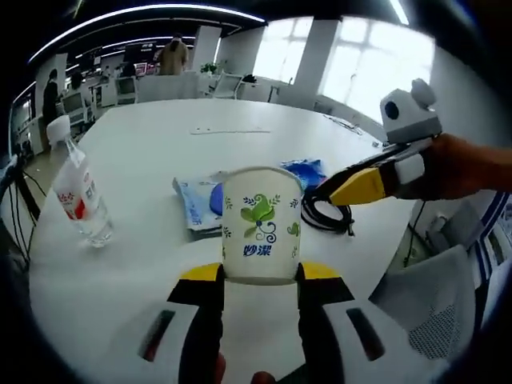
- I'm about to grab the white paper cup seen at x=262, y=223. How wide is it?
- 53 mm
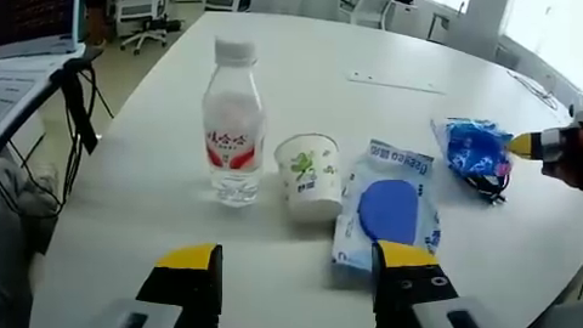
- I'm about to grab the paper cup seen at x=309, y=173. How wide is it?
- 61 mm
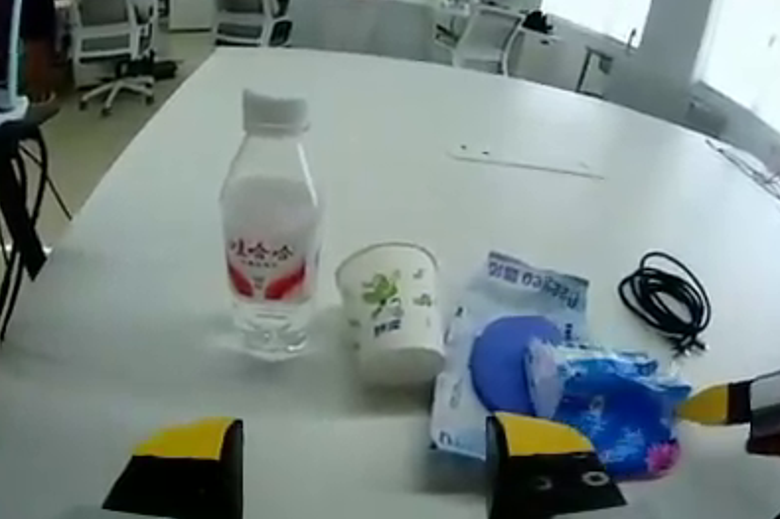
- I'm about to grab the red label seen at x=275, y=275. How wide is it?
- 45 mm
